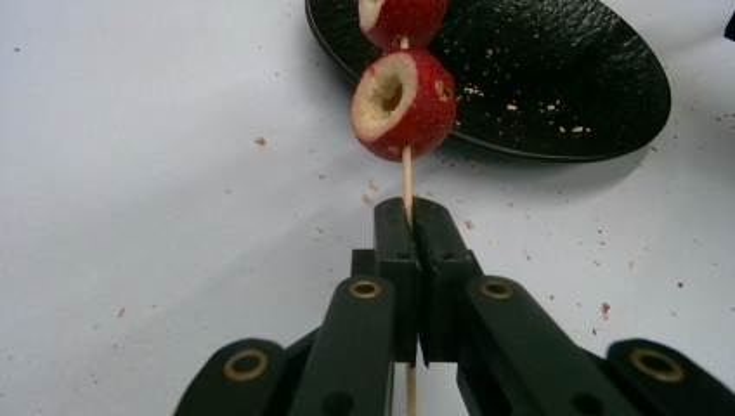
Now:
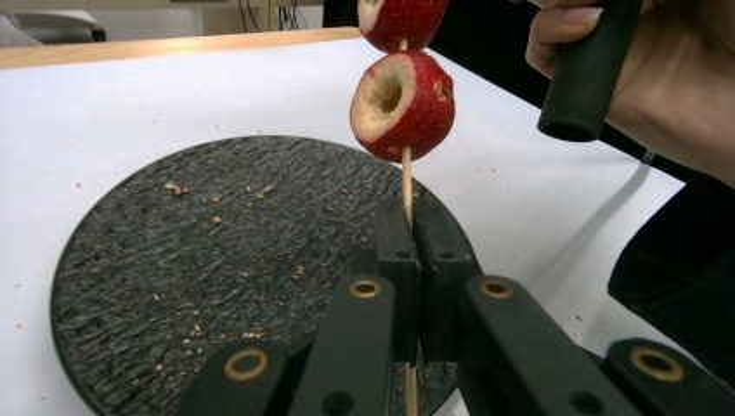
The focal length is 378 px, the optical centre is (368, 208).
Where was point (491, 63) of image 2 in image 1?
out of view
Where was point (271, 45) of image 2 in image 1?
out of view
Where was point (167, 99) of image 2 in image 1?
out of view
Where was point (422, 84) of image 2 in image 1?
moved
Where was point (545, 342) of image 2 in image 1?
on the gripper
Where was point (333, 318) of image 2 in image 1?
on the gripper
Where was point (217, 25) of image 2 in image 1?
out of view
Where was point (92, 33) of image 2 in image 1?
out of view
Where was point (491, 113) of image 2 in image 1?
out of view
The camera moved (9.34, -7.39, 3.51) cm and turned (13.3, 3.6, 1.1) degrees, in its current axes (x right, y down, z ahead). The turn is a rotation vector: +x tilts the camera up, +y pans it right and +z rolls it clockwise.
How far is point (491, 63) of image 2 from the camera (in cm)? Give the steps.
Same point in image 1: out of view, so can't triangulate
Estimated depth: about 62.5 cm
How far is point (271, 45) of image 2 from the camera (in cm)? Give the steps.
Same point in image 1: out of view, so can't triangulate
Estimated depth: about 46.9 cm
